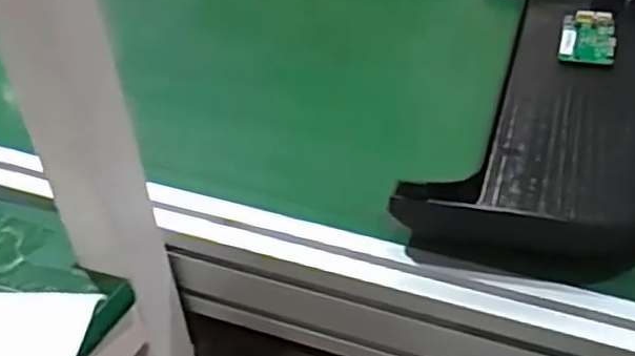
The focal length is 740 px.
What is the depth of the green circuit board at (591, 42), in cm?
70.8
